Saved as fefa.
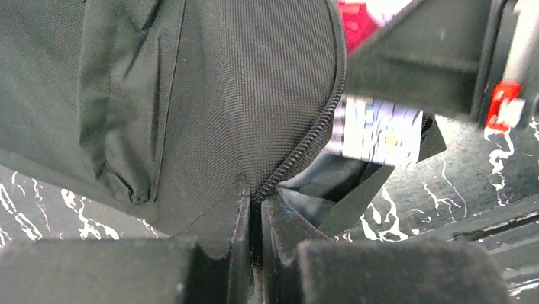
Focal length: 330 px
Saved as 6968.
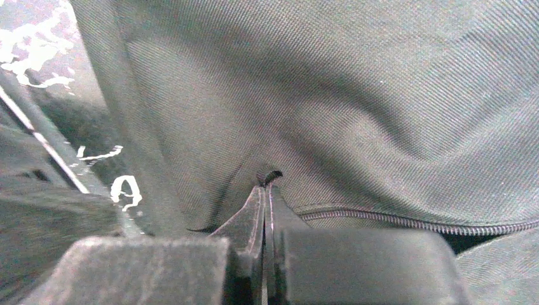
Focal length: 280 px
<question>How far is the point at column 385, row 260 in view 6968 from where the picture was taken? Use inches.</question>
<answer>1.3</answer>
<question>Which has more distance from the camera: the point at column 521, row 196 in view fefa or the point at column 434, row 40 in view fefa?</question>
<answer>point at column 521, row 196 in view fefa</answer>
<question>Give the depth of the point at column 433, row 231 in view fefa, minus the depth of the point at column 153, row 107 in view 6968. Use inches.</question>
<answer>8.1</answer>
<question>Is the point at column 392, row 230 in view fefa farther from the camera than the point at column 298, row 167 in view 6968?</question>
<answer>Yes</answer>
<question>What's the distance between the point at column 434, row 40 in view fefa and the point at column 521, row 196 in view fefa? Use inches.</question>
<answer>10.5</answer>
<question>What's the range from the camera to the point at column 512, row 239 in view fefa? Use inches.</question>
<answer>13.4</answer>
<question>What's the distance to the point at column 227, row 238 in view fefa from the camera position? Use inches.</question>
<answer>3.1</answer>
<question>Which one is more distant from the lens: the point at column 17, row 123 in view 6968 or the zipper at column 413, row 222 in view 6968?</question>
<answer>point at column 17, row 123 in view 6968</answer>
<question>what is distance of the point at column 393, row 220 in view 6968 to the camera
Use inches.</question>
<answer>5.3</answer>
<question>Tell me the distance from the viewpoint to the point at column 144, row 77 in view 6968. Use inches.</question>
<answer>5.5</answer>
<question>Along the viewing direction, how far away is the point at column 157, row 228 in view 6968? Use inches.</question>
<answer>7.1</answer>
